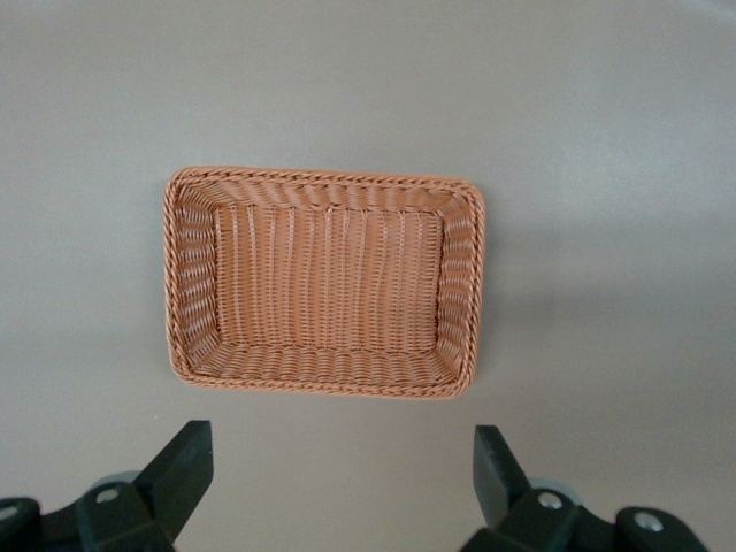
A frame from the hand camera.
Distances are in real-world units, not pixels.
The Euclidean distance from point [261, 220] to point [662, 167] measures 0.482 m.
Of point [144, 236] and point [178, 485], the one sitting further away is point [144, 236].
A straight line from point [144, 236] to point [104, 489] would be 0.494 m long.
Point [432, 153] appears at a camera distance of 0.523 m.
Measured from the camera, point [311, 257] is 0.541 m away.
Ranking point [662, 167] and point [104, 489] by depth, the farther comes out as point [662, 167].
